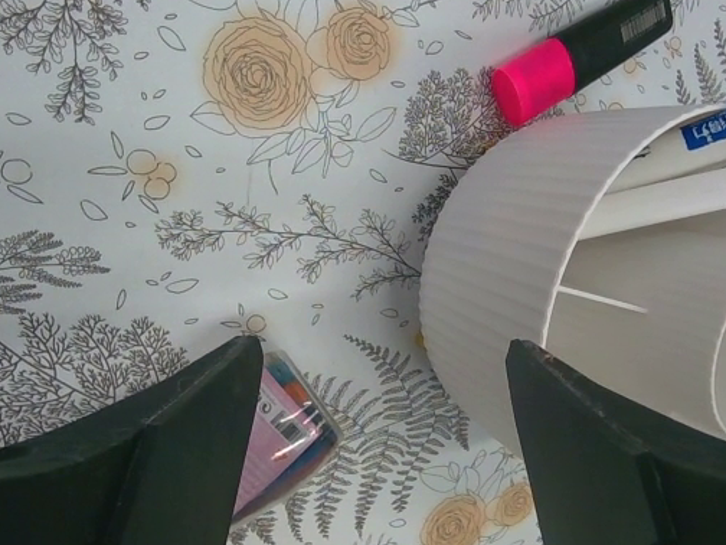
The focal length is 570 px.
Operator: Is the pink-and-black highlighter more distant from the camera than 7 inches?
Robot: Yes.
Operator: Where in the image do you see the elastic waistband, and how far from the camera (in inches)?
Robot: Not visible.
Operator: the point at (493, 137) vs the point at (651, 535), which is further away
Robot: The point at (493, 137).
